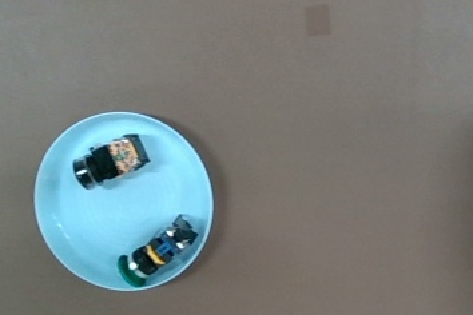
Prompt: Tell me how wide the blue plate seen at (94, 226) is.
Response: About 18.7 centimeters across.

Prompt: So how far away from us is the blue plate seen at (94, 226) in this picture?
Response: About 54.5 centimeters.

